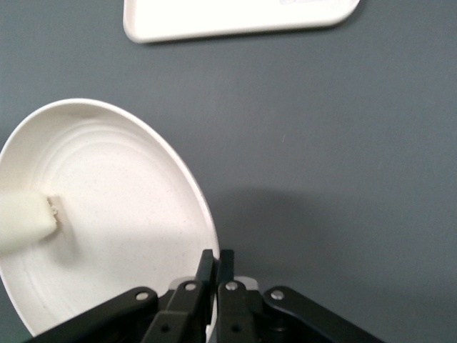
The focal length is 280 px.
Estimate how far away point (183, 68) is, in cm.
36.3
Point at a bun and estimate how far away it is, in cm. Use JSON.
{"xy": [25, 221], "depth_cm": 17.6}
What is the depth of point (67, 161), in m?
0.176
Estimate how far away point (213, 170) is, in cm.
35.1
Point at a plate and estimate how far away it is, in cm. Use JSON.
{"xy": [122, 186], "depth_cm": 16.9}
